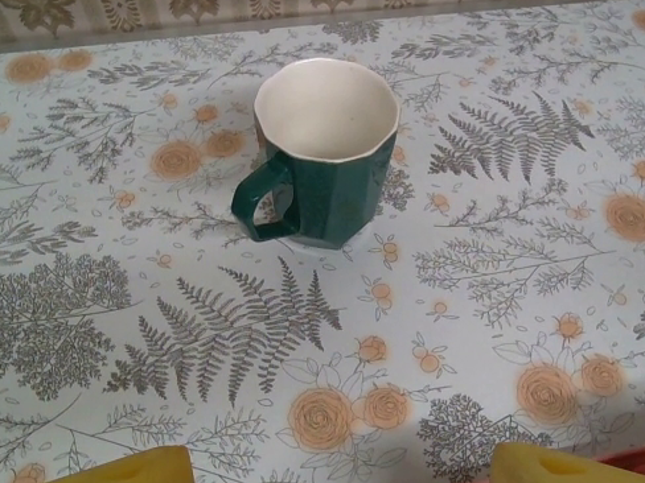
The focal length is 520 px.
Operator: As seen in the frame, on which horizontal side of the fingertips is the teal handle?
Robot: left
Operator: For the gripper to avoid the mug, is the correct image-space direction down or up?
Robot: down
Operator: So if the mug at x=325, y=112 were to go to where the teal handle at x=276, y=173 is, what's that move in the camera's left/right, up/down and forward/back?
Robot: left: 1.0 inches / down: 1.9 inches / back: 1.8 inches
